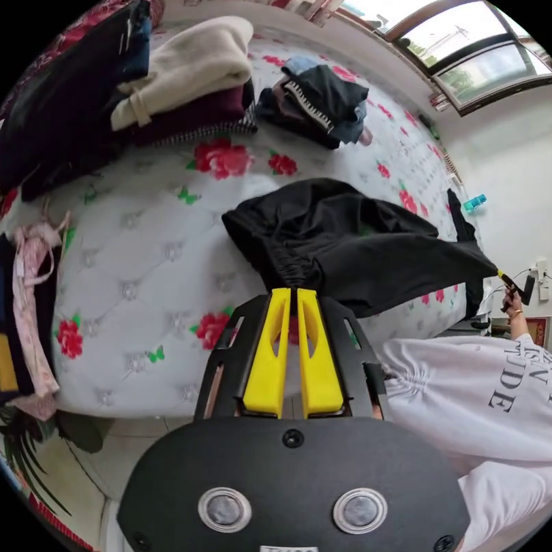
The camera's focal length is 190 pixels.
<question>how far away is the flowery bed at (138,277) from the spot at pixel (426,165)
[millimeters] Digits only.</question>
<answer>1836</answer>
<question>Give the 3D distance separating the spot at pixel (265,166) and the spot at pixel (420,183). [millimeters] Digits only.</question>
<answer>1048</answer>
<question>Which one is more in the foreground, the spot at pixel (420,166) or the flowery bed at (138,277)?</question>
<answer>flowery bed at (138,277)</answer>
